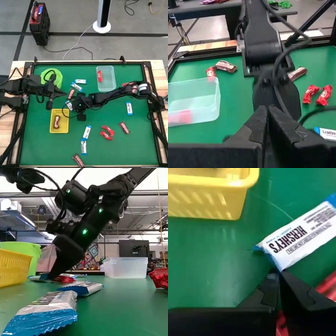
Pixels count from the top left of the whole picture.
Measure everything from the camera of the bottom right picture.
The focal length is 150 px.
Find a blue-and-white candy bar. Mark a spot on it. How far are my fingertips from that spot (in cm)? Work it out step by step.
Where the fingertips would meet: pixel (282, 276), depth ~ 10.9 cm
Blue-and-white candy bar: pixel (305, 231), depth ~ 11.2 cm
Forward = object depth - fingertip depth = 11.2 - 10.9 = 0.3 cm
Right of the fingertips ~ 1.8 cm
Down from the fingertips ~ -3.4 cm
Distance = sqrt(forward**2 + right**2 + down**2) = sqrt(0.3**2 + 1.8**2 + (-3.4)**2) = 3.9 cm
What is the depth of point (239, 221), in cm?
13.3
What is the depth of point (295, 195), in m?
0.149
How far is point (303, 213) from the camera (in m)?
0.143
